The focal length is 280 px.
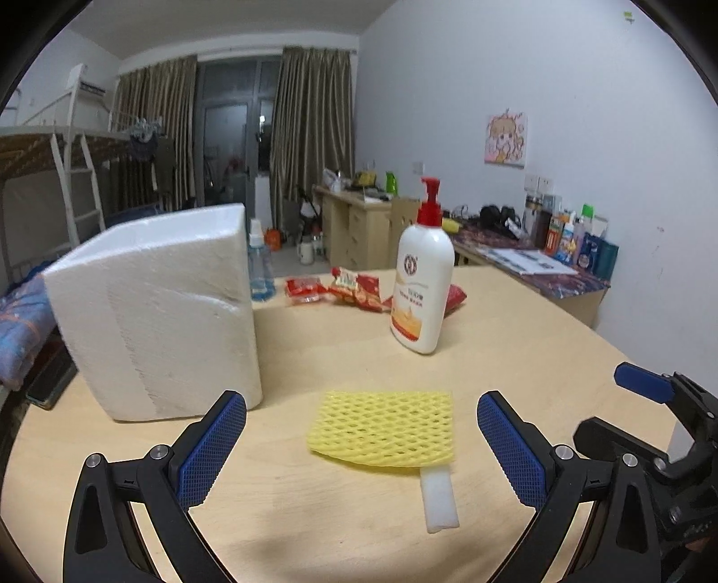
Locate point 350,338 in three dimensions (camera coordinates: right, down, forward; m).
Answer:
(-0.012, 0.033, 0.344)

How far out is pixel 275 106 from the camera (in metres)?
2.612

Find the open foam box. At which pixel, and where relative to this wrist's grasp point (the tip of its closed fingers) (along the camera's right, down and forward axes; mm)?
(153, 310), offset (-143, -36, 21)

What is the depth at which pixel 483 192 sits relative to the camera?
1355 millimetres

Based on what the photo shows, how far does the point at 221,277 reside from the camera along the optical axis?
16.5 centimetres

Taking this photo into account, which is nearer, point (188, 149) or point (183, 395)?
point (183, 395)

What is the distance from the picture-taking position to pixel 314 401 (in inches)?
9.80

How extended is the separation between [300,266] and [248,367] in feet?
8.367

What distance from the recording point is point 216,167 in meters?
2.847

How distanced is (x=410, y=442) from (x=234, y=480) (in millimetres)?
135

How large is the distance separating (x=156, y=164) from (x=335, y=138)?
2.222 m

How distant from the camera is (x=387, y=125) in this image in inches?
88.49

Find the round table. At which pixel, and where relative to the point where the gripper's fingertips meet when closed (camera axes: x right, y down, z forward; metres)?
[516,341], offset (0.227, 0.008, 0.224)

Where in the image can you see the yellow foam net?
(382, 426)

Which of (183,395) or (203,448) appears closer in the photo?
(203,448)

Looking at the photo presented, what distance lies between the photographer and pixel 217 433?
0.259ft

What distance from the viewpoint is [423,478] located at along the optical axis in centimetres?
17.4

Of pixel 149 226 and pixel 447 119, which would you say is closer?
pixel 149 226

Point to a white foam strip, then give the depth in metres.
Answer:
(439, 498), 0.156 metres

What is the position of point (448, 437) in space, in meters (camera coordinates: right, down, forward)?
(0.063, 0.089, 0.176)

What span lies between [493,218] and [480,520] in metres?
1.228
